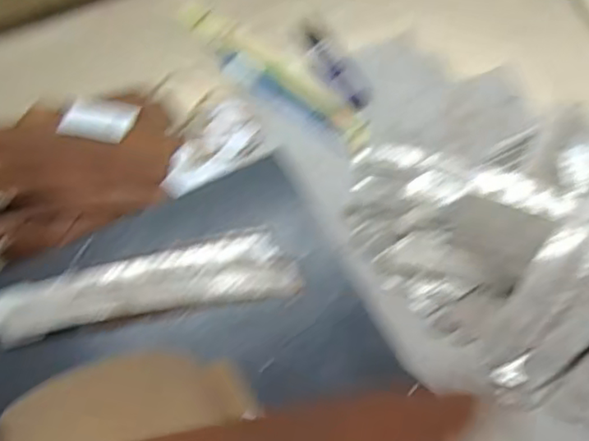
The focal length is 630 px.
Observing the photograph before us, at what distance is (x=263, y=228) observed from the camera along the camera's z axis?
1.492ft

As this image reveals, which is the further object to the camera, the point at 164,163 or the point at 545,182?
the point at 164,163

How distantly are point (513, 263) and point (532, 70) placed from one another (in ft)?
0.601

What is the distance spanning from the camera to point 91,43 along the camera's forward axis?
0.536 meters

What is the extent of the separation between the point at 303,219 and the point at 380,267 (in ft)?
0.218

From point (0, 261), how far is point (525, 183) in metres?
0.376

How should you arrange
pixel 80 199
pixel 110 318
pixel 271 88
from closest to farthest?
pixel 110 318, pixel 80 199, pixel 271 88

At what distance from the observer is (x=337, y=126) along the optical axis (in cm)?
51.0

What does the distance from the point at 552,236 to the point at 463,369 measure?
11.0 cm

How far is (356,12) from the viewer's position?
1.790ft

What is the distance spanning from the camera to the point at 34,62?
51.9 centimetres

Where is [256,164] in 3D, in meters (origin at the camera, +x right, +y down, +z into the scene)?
(-0.029, -0.043, 0.489)

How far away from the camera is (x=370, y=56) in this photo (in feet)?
1.735

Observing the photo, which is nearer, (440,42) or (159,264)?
(159,264)

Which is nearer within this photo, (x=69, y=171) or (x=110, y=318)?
(x=110, y=318)

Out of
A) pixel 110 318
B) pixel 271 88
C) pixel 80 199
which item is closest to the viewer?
pixel 110 318

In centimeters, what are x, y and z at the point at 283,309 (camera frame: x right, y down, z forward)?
(-0.8, 6.2, 44.0)

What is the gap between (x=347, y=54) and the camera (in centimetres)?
53.0

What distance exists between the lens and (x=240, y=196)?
470mm

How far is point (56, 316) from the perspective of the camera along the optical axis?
16.44 inches

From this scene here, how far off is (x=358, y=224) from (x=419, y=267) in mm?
55

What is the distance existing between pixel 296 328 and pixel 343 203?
10.5 centimetres

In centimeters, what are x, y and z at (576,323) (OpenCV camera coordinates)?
(18.3, 6.7, 41.8)
